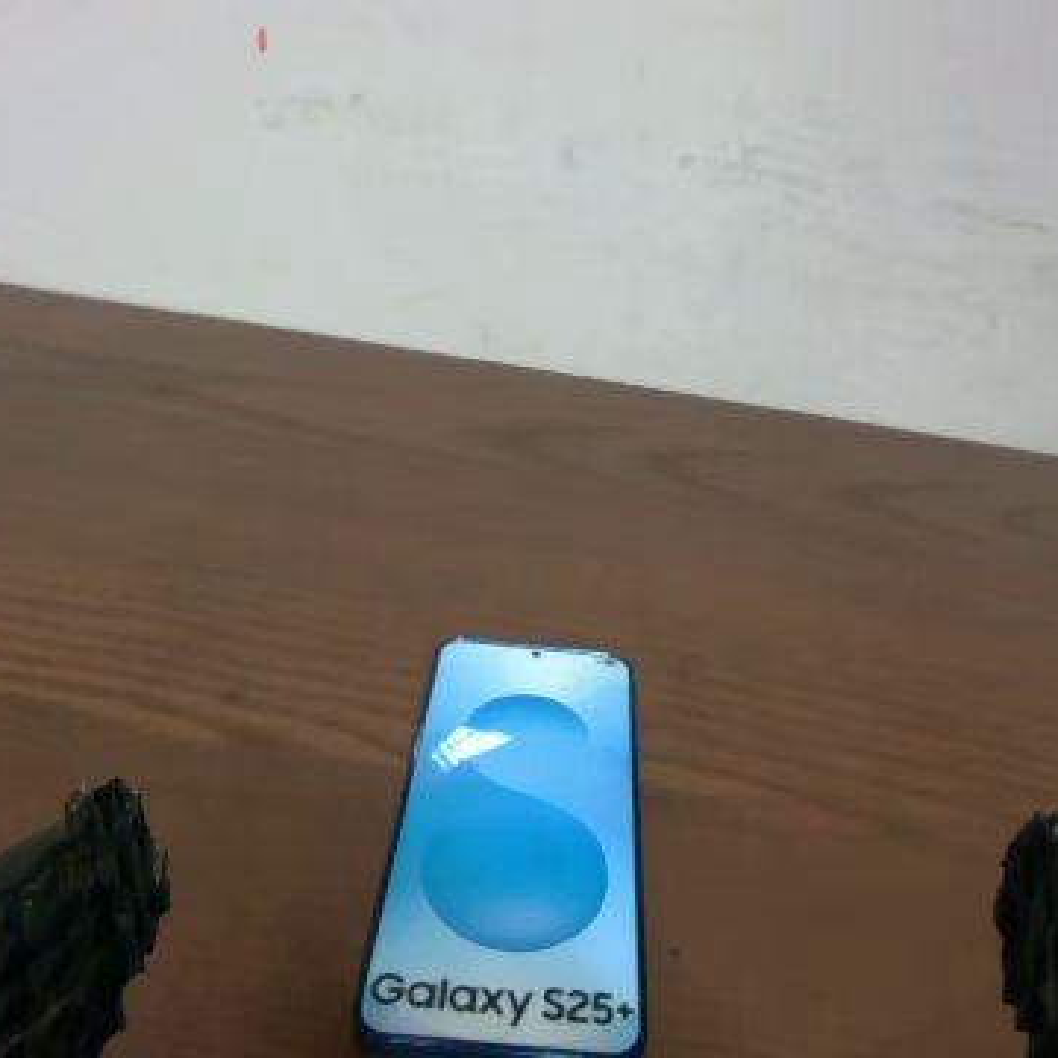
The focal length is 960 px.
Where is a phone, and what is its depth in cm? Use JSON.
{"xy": [504, 956], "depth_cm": 25.7}
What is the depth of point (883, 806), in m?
0.335
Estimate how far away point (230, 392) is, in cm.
52.6
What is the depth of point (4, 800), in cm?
28.3
